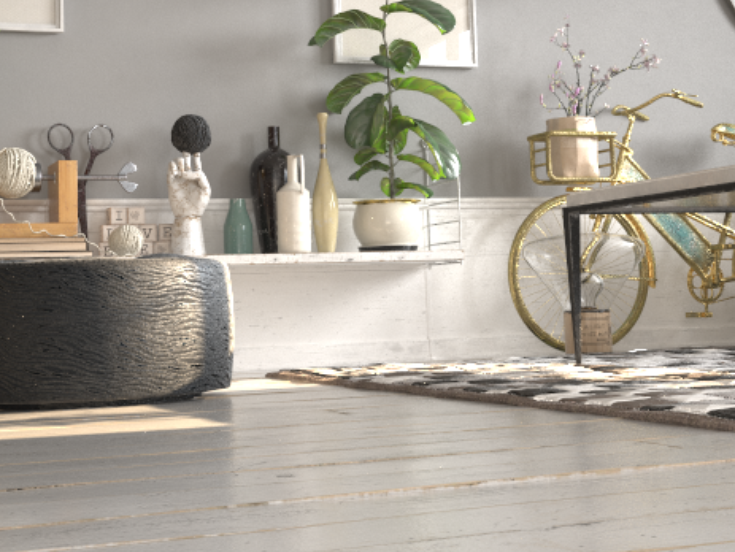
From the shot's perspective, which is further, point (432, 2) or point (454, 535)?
point (432, 2)

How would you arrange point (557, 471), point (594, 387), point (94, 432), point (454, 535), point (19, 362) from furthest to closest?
point (19, 362) → point (594, 387) → point (94, 432) → point (557, 471) → point (454, 535)

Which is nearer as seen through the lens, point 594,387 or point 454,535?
point 454,535

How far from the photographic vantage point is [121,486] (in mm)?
1774

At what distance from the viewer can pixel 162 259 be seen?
10.9 feet

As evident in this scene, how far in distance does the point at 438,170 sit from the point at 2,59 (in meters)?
1.52

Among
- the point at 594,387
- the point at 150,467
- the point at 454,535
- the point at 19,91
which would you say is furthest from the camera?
the point at 19,91

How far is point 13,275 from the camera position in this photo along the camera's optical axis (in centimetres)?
322

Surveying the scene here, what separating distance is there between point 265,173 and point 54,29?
861 millimetres

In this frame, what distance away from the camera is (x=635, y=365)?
387 centimetres

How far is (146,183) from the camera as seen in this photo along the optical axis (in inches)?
190

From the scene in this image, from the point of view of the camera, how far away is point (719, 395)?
2.62 metres

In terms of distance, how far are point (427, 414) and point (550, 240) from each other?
2241 millimetres

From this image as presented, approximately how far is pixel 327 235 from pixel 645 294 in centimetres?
130

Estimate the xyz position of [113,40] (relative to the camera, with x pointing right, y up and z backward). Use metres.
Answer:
(-0.87, 0.81, -4.79)

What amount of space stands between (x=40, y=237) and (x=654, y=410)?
8.29ft

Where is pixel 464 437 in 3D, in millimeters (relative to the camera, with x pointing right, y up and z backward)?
(153, -252, -2247)

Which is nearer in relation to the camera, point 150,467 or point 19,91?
point 150,467

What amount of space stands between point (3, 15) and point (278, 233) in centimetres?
117

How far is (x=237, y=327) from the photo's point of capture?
493 cm

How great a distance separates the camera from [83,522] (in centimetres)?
149

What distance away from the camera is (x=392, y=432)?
2.38 metres

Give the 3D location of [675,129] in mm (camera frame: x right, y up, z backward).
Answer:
(1245, 593, -5635)
